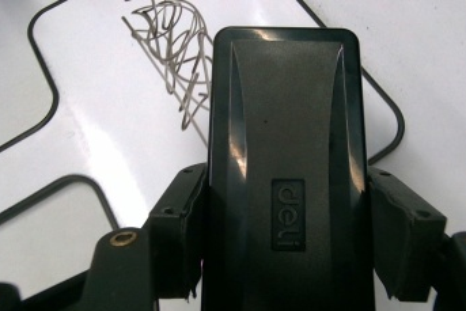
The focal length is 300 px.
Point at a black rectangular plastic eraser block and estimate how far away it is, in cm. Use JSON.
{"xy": [287, 268], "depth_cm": 7.2}
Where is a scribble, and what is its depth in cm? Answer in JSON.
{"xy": [173, 38], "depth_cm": 18.5}
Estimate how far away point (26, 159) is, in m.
0.170
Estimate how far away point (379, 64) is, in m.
0.171
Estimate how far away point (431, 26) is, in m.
0.176
